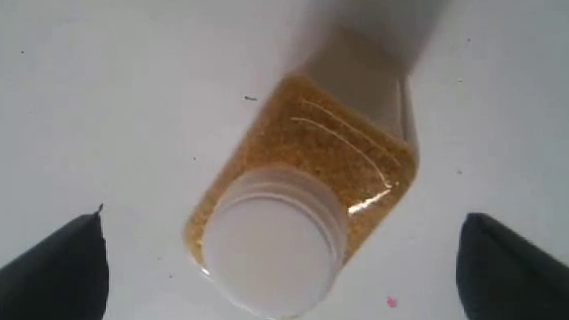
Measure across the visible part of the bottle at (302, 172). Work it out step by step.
Actual size ≈ 5.2 cm
Opposite edges: (248, 131), (373, 227)
Size in pixels = sqrt((373 - 248)^2 + (227 - 131)^2) = 158 px
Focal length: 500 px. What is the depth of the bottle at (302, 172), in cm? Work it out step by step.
Distance from the camera = focal length * actual size / size in pixels = 500 * 5.2 / 158 = 16.5 cm
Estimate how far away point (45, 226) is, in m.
0.364
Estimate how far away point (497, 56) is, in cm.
26.1
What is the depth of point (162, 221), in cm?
33.9
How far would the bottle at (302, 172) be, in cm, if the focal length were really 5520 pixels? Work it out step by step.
Distance from the camera = focal length * actual size / size in pixels = 5520 * 5.2 / 158 = 181.7 cm
